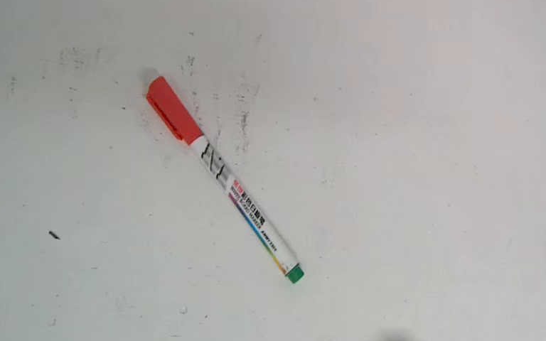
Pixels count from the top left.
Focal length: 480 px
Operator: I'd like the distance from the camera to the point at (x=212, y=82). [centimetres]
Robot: Around 32.9 cm
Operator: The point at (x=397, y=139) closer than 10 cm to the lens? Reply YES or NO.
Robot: NO
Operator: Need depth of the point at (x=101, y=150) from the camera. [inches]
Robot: Around 12.1 in
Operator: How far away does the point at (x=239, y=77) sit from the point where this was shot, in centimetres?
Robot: Around 33.3 cm
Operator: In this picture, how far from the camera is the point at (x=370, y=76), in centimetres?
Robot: Around 35.0 cm
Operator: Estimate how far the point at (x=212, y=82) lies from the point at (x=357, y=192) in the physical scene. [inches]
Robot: Around 4.6 in
